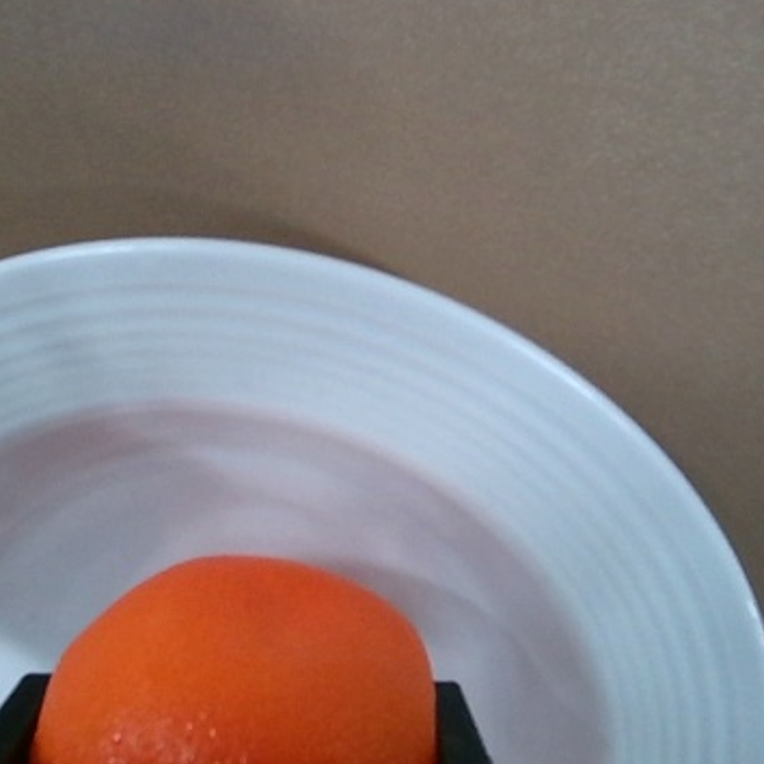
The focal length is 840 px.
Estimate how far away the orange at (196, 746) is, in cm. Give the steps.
True size: about 6.4 cm
Edges: (31, 746), (439, 746)
Apparent size = 439 - 31 = 408 px
Depth = focal length * true size / apparent size = 840 * 6.4 / 408 = 13.2 cm
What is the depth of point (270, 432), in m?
0.156
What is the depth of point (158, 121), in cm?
15.4
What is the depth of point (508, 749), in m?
0.178
